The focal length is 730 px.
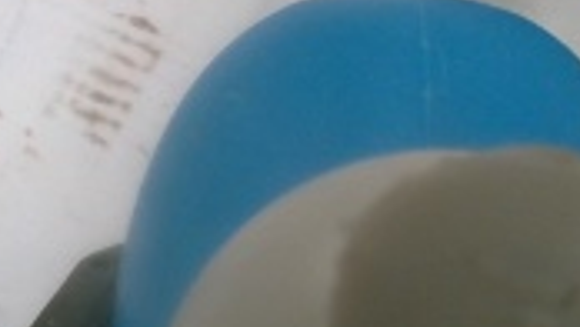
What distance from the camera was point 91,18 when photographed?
0.401 meters

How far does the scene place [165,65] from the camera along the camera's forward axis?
398mm

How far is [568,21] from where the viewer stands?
1.279 feet

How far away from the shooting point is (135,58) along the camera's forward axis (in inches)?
15.69

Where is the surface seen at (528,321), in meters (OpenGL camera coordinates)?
(0.019, -0.013, -0.057)

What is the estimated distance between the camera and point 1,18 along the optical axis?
40.3cm

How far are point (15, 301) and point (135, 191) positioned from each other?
0.091 metres

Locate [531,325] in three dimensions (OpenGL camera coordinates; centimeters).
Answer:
(1.9, -1.3, -5.7)

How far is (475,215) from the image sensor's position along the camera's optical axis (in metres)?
0.058

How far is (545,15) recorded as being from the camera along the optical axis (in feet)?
1.282

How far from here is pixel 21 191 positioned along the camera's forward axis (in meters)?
0.397

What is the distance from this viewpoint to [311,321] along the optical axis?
5.8 centimetres

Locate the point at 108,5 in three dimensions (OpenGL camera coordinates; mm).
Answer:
(-98, 85, -401)
